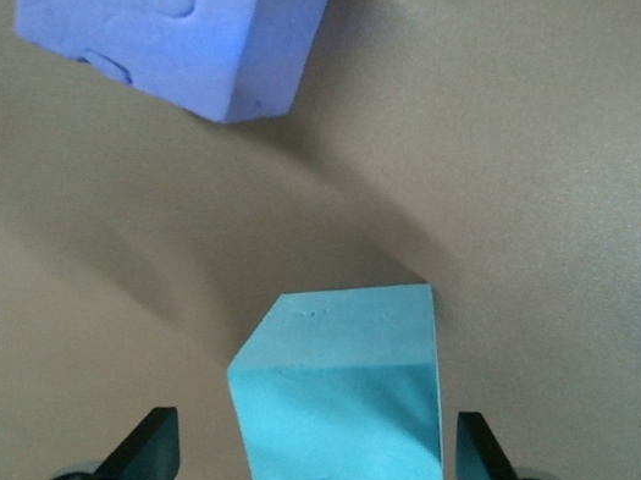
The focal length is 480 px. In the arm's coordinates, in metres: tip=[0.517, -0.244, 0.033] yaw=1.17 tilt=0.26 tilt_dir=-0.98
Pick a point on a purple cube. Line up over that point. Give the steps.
Purple cube: pixel (175, 26)
Spot straight below the gripper: (318, 435)
Error right in the picture ≈ -0.026 m
Error up in the picture ≈ 0.128 m
Picture right, in the arm's axes = (cos(yaw), sin(yaw)) = (cos(1.17), sin(1.17)) = (0.390, 0.921)
Picture up, in the arm's axes = (-sin(yaw), cos(yaw)) = (-0.921, 0.390)
Move = error right * picture right + error up * picture up = -0.026 * (0.390, 0.921) + 0.128 * (-0.921, 0.390) = (-0.128, 0.026) m
Target = tip + move = (0.517, -0.244) + (-0.128, 0.026) = (0.389, -0.218) m
Distance to move = sqrt((-0.128)^2 + 0.026^2) = 0.131 m
Lined up before moving (within 0.02 m)? 0.131 >= 0.02, so no
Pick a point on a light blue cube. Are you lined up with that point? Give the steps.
Light blue cube: pixel (342, 441)
Spot straight below the gripper: (318, 435)
Error right in the picture ≈ 0.011 m
Error up in the picture ≈ 0.015 m
Picture right, in the arm's axes = (cos(yaw), sin(yaw)) = (cos(1.17), sin(1.17)) = (0.390, 0.921)
Picture up, in the arm's axes = (-sin(yaw), cos(yaw)) = (-0.921, 0.390)
Move = error right * picture right + error up * picture up = 0.011 * (0.390, 0.921) + 0.015 * (-0.921, 0.390) = (-0.010, 0.016) m
Target = tip + move = (0.517, -0.244) + (-0.010, 0.016) = (0.507, -0.228) m
Distance to move = sqrt((-0.010)^2 + 0.016^2) = 0.019 m
Lined up (within 0.02 m)? 0.019 < 0.02, so yes
